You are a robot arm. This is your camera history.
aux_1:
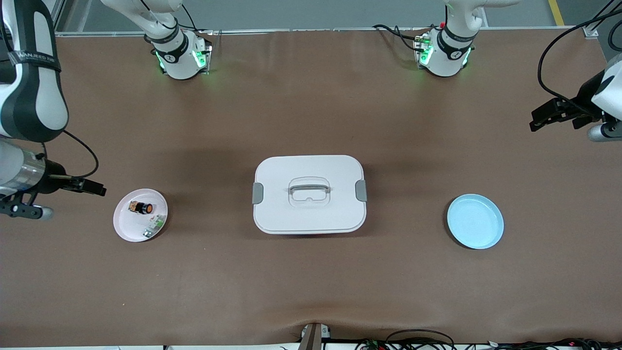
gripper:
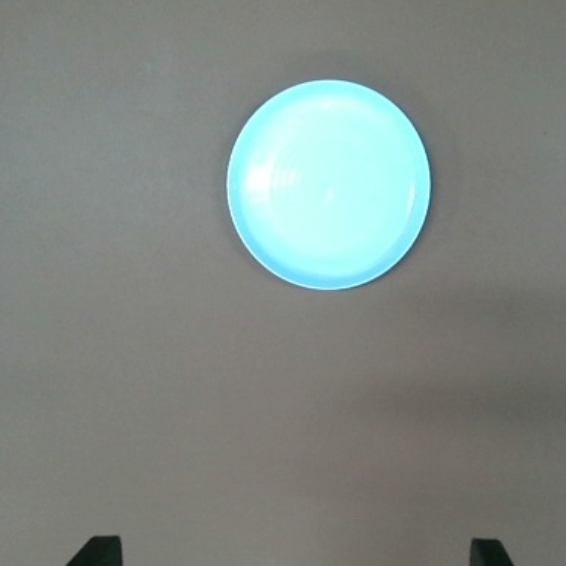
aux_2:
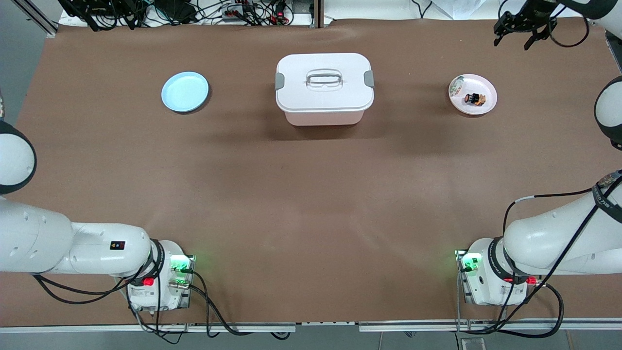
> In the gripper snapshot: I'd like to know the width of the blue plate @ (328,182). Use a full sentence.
Width-wise, the blue plate @ (328,182) comes in at 19 centimeters.
